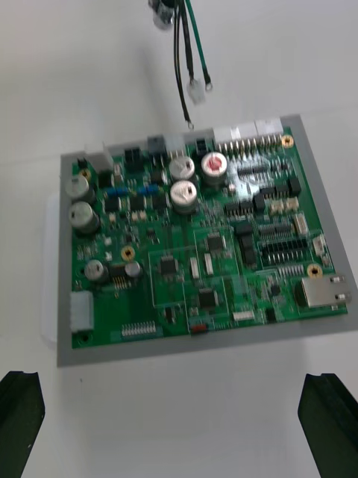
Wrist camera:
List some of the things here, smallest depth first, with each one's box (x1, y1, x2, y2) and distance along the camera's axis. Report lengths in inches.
- gray flat tray: [57, 116, 358, 367], 7.3 in
- green circuit board: [72, 128, 347, 348], 7.7 in

